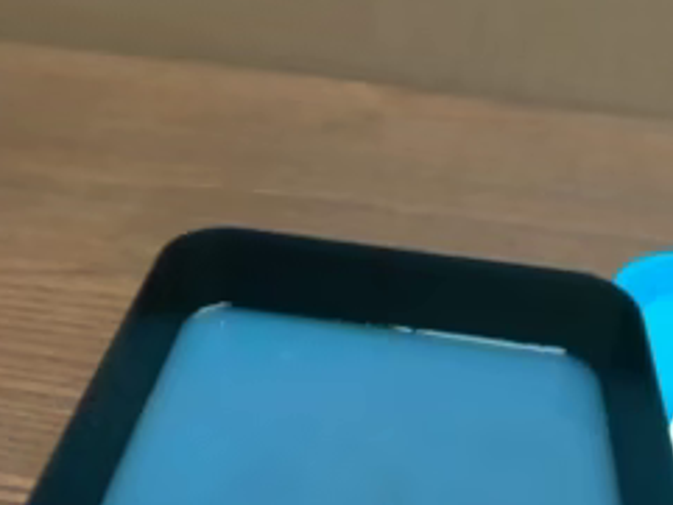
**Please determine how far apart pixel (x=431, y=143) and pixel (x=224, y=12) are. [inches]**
Roughly 6.9in in a straight line.

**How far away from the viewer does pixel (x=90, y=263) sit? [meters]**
Depth: 0.416m.

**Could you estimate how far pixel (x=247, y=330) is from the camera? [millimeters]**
I'd say 373mm.

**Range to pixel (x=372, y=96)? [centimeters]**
I'd estimate 58.7cm.

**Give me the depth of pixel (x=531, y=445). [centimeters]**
33.0cm from the camera.

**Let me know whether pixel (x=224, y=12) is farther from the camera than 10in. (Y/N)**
Y

